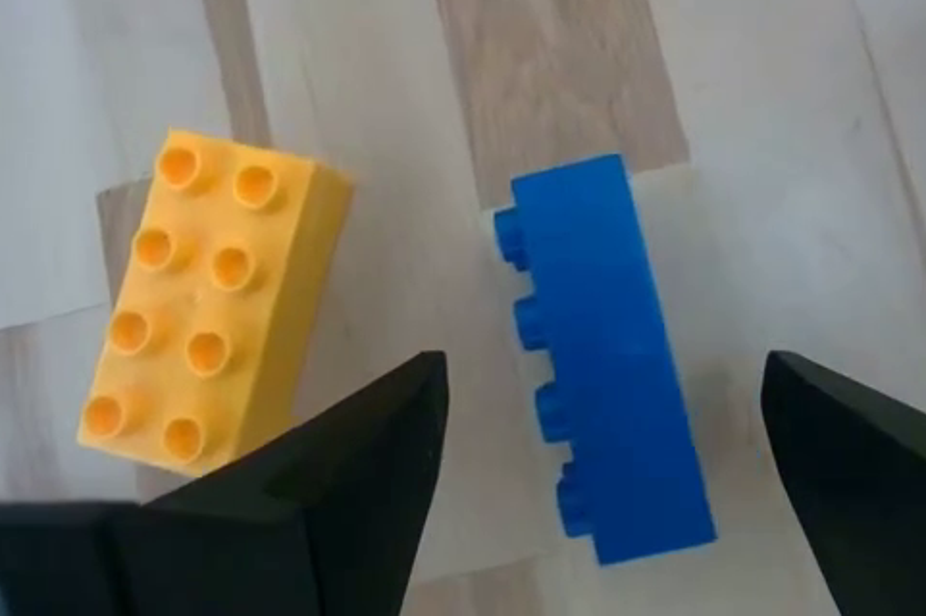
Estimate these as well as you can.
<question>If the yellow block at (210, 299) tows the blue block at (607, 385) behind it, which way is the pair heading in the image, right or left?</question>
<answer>Left</answer>
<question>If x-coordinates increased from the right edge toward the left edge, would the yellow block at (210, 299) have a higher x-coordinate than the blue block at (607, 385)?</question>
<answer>Yes</answer>
